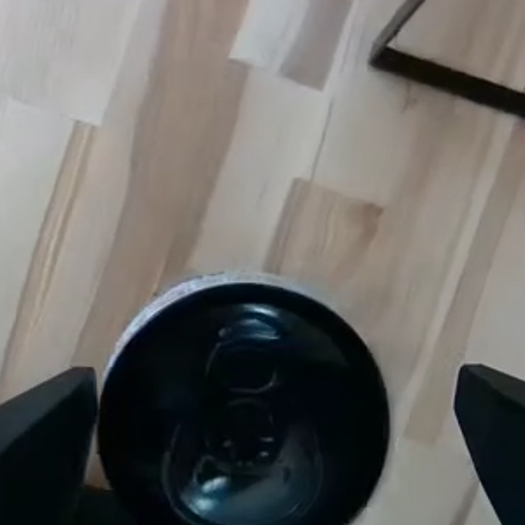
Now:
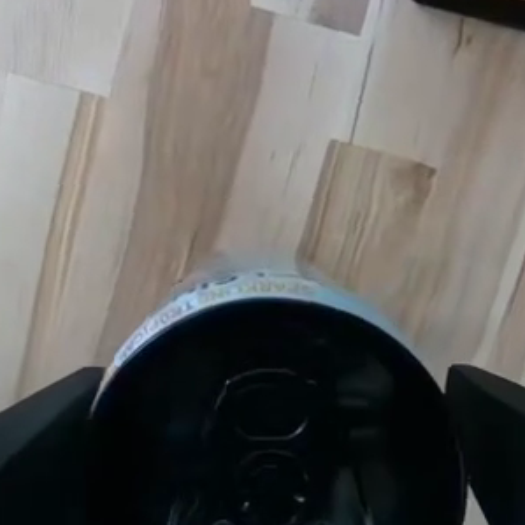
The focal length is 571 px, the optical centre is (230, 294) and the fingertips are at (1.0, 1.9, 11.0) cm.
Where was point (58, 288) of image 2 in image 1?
[41, 297]
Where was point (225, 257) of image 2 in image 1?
[197, 273]
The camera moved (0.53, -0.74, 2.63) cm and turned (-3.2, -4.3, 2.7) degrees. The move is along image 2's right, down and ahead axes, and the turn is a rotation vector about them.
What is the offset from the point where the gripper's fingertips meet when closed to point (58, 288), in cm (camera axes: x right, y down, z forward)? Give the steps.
In image 1: (41, 297)
Lens distortion: small
Corrected for the turn = (41, 297) rotated by (3.2, 4.3, -2.7) degrees = (87, 273)
Parallax in x = 87 - 58 = 29 px
Pixels from centre = 87 - 230 = -143 px
Depth = (focal length * move right - pixels from centre * move ahead) / parallax = (571 * 0.53 - (-143) * 2.63) / 29 = (302.63 - (-376.09)) / 29 = 678.72 / 29 = 23.4 cm
Right of the camera = (x - centre x) * depth / focal length = (58 - 230) * 23.4 / 571 = -7.0 cm
Down from the camera = (y - centre y) * depth / focal length = (288 - 294) * 23.4 / 571 = -0.2 cm
Offset = (right, down, depth) - fingertips = (-7.0, -0.2, 23.4) - (1.0, 1.9, 11.0) = (-8.0, -2.1, 12.4) cm
Is that point where the fingertips would close? no
